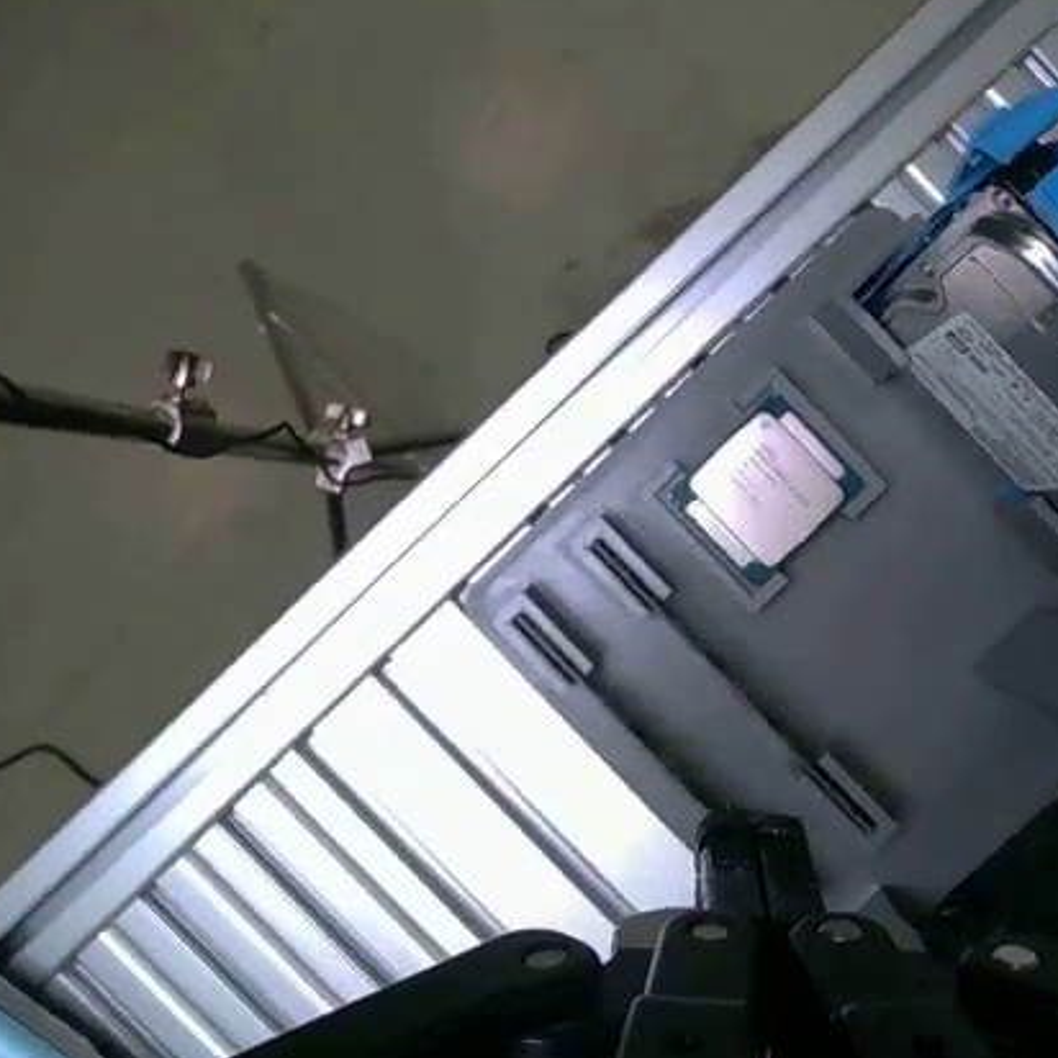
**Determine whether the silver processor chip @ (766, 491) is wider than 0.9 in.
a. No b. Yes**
b

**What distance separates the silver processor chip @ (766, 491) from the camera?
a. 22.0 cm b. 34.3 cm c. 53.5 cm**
b

